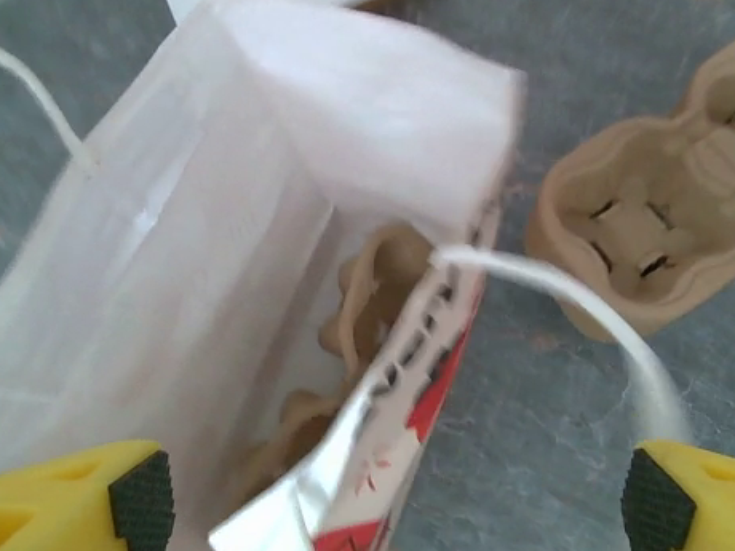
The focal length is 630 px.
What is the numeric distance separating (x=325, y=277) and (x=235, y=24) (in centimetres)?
20.9

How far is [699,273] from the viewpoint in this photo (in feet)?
1.045

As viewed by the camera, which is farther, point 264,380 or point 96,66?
point 96,66

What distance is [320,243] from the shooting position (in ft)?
1.344

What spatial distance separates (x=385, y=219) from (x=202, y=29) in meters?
0.196

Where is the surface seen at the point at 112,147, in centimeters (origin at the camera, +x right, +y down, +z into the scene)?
(-8.6, -4.4, 21.2)

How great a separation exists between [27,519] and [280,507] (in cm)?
11.8

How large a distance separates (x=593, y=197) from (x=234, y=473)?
281mm

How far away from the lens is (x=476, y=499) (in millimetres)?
408

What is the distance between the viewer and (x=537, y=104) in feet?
1.532

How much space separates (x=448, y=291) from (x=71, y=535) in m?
0.144

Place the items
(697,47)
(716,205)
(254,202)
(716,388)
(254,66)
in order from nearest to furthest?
(254,66)
(254,202)
(716,205)
(716,388)
(697,47)

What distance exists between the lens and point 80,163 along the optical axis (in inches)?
8.14

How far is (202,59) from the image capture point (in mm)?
225

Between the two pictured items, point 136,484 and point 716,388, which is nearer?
point 136,484

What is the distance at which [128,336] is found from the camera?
262 millimetres

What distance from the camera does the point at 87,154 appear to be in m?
0.207

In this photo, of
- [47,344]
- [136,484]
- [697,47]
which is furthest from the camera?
[697,47]

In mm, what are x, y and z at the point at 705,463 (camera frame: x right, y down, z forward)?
(44, 24, 80)

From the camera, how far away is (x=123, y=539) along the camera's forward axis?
0.272ft

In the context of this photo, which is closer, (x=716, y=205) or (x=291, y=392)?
(x=716, y=205)

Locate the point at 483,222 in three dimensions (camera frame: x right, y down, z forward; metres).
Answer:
(0.036, -0.016, 0.192)

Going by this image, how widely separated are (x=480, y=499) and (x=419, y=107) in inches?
11.00
